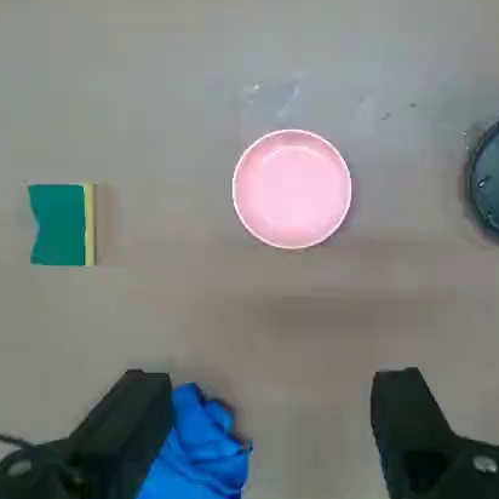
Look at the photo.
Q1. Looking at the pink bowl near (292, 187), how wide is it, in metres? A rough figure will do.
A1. approximately 0.13 m

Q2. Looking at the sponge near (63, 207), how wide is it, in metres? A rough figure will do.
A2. approximately 0.07 m

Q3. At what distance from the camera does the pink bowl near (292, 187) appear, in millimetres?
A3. approximately 568 mm

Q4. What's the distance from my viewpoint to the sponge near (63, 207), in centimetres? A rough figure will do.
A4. approximately 57 cm

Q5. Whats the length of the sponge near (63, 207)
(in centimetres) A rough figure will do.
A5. approximately 10 cm

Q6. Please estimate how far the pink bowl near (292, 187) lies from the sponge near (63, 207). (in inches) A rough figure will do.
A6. approximately 11 in

